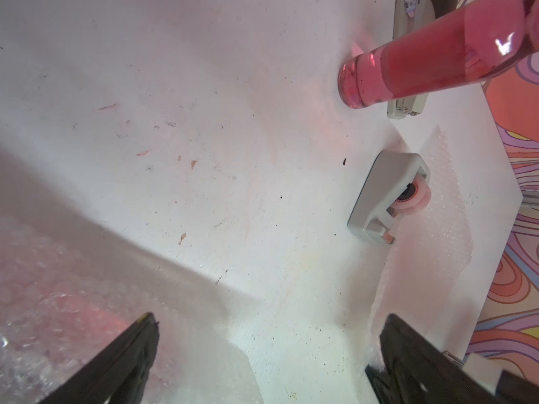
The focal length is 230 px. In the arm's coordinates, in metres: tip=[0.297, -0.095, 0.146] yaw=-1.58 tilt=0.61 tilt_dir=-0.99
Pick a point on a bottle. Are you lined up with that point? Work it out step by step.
Bottle: at (477, 41)
Where the gripper would land if it went straight down: (194, 238)
Gap right in the picture: about 0.172 m
Gap up in the picture: about 0.142 m
Picture right, in the arm's axes = (cos(yaw), sin(yaw)) = (cos(-1.58), sin(-1.58)) = (-0.009, -1.000)
Picture up, in the arm's axes = (-sin(yaw), cos(yaw)) = (1.000, -0.009)
Move = gap right * picture right + gap up * picture up = 0.172 * (-0.009, -1.000) + 0.142 * (1.000, -0.009) = (0.140, -0.173) m
Target = tip + move = (0.297, -0.095) + (0.140, -0.173) = (0.437, -0.268) m
Length of the move = sqrt(0.140^2 + (-0.173)^2) = 0.223 m
Lined up (within 0.02 m)? 0.223 >= 0.02, so no
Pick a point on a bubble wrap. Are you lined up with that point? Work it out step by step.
Bubble wrap: at (32, 312)
Where the gripper would land if it went straight down: (194, 238)
Gap right in the picture: about -0.097 m
Gap up in the picture: about -0.010 m
Picture right, in the arm's axes = (cos(yaw), sin(yaw)) = (cos(-1.58), sin(-1.58)) = (-0.009, -1.000)
Picture up, in the arm's axes = (-sin(yaw), cos(yaw)) = (1.000, -0.009)
Move = gap right * picture right + gap up * picture up = -0.097 * (-0.009, -1.000) + (-0.010) * (1.000, -0.009) = (-0.009, 0.097) m
Target = tip + move = (0.297, -0.095) + (-0.009, 0.097) = (0.288, 0.002) m
Length of the move = sqrt((-0.009)^2 + 0.097^2) = 0.097 m
Lined up (within 0.02 m)? 0.097 >= 0.02, so no
